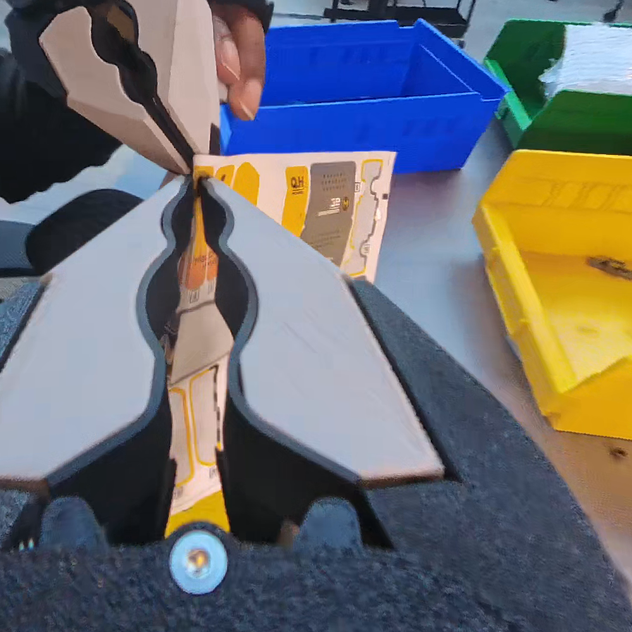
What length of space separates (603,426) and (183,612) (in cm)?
40.1

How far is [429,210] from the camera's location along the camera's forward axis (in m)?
0.559

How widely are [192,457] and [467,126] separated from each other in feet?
1.671

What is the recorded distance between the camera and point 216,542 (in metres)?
0.058

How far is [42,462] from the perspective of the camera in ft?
0.205

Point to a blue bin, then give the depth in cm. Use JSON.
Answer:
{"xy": [353, 85], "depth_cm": 69.2}

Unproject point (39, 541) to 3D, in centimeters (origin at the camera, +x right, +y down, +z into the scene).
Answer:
(-3.2, 2.6, 5.8)

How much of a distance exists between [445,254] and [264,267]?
0.440 meters

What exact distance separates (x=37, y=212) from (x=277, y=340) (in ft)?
1.988

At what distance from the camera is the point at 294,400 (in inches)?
3.03

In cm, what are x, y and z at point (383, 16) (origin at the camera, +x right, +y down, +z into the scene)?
(35.3, -161.6, 265.5)

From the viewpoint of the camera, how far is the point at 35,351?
0.075 metres

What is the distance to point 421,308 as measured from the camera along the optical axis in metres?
0.468

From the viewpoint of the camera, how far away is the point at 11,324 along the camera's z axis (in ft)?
0.255

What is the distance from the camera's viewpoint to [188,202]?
0.388 feet
